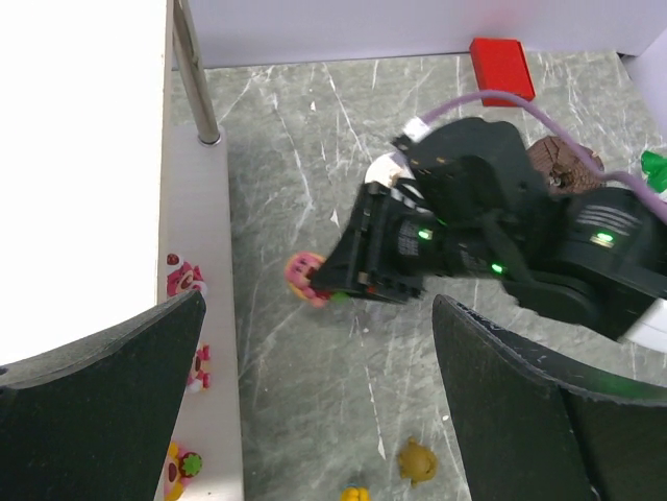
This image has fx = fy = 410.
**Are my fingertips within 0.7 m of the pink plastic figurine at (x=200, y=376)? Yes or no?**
Yes.

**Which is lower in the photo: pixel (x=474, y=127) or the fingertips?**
The fingertips.

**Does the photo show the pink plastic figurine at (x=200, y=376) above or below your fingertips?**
Below.

